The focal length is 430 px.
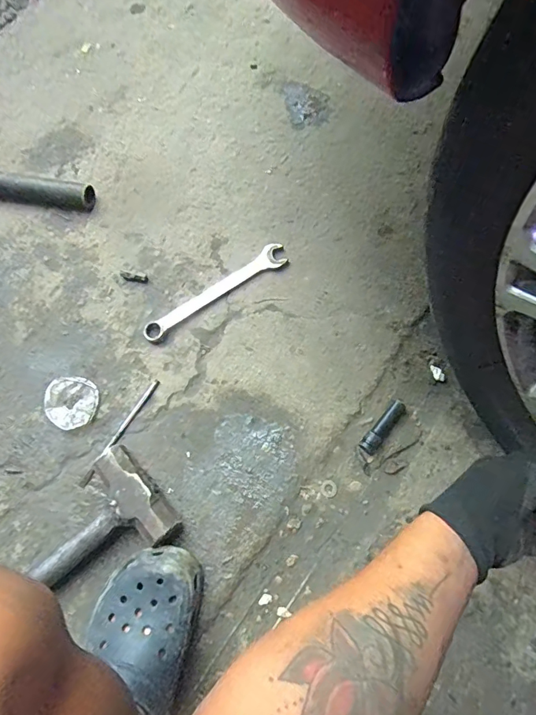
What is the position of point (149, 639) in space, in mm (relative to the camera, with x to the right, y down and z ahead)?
(-123, 294, 452)

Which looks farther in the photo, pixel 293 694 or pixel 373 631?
pixel 373 631

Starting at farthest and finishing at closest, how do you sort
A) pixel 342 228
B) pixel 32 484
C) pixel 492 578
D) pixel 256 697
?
pixel 342 228 → pixel 32 484 → pixel 492 578 → pixel 256 697

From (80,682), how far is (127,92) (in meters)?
0.789

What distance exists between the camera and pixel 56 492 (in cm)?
55.6

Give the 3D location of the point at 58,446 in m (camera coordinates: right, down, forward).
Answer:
(-0.279, 0.118, 0.576)

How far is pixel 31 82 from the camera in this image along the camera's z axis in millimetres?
733

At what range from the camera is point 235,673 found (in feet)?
0.759

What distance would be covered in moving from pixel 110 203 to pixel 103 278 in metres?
0.124

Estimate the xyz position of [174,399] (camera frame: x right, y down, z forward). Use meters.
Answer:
(-0.126, 0.056, 0.583)

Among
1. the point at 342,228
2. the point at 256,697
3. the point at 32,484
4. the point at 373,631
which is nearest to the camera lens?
the point at 256,697

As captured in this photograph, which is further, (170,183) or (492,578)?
(170,183)

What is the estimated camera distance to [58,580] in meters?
0.496

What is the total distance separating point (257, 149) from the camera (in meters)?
0.666

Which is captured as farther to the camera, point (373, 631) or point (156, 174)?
point (156, 174)

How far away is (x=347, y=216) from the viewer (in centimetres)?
63.6

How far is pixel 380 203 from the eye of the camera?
635 millimetres

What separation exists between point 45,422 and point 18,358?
10.4 cm

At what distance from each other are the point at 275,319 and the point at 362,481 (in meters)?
0.242

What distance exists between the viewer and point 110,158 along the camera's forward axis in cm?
68.4

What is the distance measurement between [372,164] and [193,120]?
290 mm

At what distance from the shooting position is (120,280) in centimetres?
63.0

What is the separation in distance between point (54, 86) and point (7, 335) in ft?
1.439
